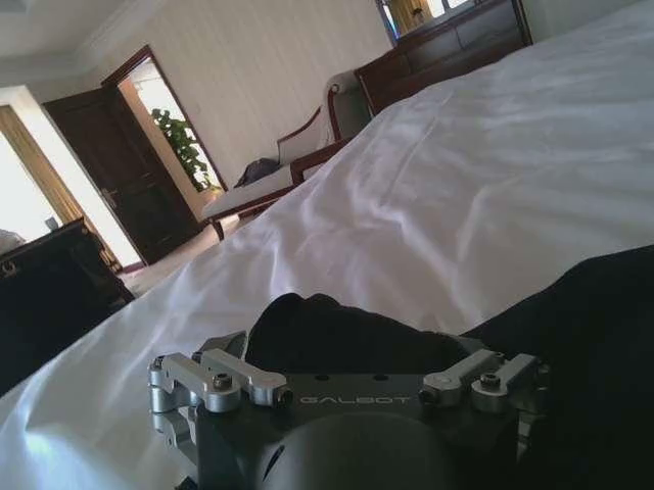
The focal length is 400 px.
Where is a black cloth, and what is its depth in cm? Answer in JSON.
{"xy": [262, 167], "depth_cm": 394.1}
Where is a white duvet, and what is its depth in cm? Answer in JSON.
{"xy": [509, 174], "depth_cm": 40.6}
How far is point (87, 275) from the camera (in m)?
3.083
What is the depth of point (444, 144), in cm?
58.5
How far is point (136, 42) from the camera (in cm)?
416.6
